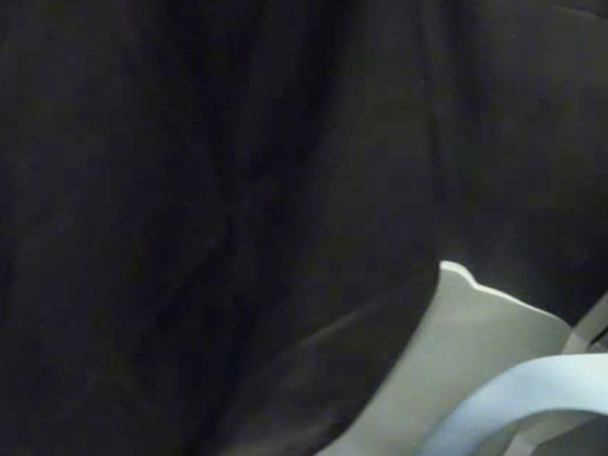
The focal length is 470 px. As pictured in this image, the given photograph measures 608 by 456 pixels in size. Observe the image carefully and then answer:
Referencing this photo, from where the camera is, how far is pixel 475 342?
0.805 metres

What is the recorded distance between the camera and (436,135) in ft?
2.095

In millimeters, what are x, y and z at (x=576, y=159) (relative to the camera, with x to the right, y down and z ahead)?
(358, -119, 541)

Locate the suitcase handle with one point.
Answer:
(475, 411)

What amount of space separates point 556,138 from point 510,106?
3.10 inches

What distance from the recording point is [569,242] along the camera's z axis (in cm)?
64.7

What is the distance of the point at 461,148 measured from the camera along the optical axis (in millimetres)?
634

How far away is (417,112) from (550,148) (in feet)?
0.621

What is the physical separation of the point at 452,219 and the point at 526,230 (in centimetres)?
12.7

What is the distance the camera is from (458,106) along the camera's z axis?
585 mm

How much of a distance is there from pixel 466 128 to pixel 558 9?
0.778 ft

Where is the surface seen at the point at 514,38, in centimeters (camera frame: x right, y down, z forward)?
(23.2, -26.8, 47.0)

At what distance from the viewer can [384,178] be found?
58.1 cm

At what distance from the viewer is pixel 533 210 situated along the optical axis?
2.115 ft

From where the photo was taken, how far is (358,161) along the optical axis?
54.1cm
